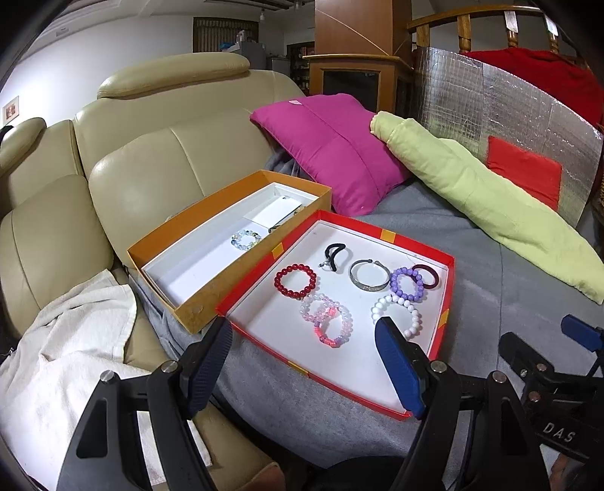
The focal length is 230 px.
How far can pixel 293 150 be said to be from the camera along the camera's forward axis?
493 millimetres

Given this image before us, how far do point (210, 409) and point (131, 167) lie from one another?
0.486 metres

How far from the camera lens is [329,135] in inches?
18.79

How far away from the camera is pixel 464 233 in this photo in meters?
0.428

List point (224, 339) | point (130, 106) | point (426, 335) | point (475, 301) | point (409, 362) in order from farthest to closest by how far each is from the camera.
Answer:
point (130, 106), point (475, 301), point (426, 335), point (224, 339), point (409, 362)

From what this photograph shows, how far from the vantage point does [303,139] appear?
1.563 ft

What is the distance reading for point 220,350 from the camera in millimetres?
92

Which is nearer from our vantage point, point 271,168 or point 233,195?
point 233,195

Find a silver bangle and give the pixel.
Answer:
(369, 280)

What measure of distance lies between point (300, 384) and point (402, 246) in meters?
0.272

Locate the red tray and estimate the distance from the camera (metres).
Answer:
[415,246], 0.353 metres

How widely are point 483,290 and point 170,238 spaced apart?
22.65 inches

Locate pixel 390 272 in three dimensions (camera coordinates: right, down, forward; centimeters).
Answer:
(13.7, 2.1, 33.7)

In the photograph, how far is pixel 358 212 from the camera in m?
0.467

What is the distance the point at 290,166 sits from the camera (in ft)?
1.886

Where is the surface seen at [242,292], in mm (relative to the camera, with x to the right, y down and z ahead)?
(-84, 47, 320)

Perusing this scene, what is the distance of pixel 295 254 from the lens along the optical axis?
0.382 meters

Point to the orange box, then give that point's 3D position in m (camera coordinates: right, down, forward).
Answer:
(196, 302), at (-0.130, 0.054, 0.263)

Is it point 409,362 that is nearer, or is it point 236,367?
point 409,362

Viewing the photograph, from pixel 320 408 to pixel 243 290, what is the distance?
19.0 cm
